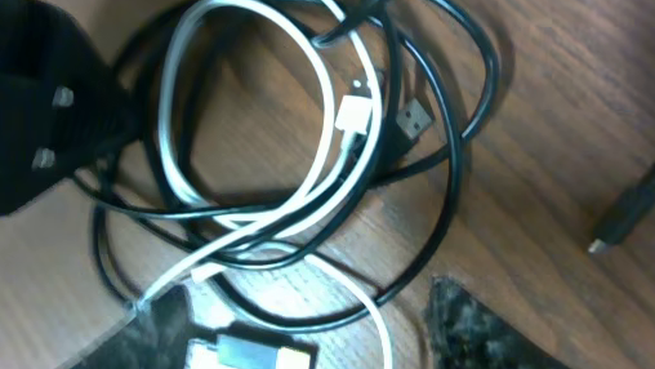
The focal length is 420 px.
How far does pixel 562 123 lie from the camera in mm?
165

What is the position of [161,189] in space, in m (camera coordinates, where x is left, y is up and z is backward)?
(0.076, -0.002, -0.188)

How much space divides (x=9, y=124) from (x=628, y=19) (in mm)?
214

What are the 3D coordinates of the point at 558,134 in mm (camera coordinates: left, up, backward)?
(-88, 19, -165)

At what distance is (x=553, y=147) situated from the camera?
16.5cm

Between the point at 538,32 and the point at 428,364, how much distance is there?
0.137m

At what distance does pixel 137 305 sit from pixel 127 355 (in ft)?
0.471

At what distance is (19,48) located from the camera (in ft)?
0.361

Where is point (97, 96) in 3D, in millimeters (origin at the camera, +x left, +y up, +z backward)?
(83, 32, -144)

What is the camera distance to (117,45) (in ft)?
0.668

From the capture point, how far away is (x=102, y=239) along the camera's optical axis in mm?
197

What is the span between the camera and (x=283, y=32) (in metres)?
0.188

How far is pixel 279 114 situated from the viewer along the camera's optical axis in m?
0.186

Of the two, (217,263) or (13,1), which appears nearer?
(13,1)

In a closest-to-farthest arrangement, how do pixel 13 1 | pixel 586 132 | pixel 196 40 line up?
pixel 13 1 → pixel 586 132 → pixel 196 40

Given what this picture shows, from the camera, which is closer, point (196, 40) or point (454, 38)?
point (454, 38)

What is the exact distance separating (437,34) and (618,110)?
73mm

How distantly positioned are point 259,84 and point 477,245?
11.5 centimetres

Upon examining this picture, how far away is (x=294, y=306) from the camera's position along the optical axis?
0.585ft

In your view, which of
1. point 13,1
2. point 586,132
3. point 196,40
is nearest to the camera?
point 13,1

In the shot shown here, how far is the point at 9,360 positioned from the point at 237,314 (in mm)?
128

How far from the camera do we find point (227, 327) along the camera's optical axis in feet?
0.600

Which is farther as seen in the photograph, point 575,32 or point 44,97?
point 575,32
